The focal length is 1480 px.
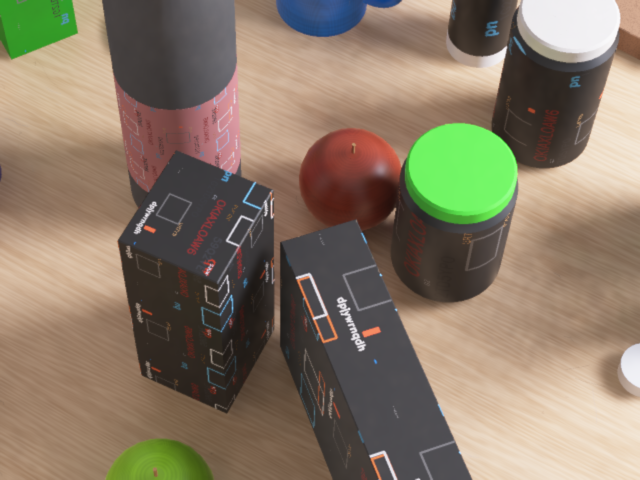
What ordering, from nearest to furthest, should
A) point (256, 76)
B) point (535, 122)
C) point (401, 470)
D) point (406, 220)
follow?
point (401, 470)
point (406, 220)
point (535, 122)
point (256, 76)

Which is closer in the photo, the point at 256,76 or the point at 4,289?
the point at 4,289

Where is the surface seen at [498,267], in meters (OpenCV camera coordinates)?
(0.135, 0.021, 1.119)

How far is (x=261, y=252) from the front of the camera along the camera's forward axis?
3.227 ft

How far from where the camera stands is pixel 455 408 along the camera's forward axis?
107.9 cm

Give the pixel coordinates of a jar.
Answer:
(554,78)

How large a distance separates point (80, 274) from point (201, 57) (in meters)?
0.23

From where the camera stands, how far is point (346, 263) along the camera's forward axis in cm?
96.8

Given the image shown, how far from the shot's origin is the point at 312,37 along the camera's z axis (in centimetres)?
125.9

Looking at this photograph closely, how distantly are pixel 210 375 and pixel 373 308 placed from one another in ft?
0.47

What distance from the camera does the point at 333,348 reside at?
0.94 meters

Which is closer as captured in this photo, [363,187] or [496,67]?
[363,187]

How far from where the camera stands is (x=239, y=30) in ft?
4.14

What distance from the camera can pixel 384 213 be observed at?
3.679 feet

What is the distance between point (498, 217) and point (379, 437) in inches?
8.35

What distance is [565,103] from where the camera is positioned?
1.11 m

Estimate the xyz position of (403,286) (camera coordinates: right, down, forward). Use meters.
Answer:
(0.064, 0.035, 1.132)

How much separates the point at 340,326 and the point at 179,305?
0.11m
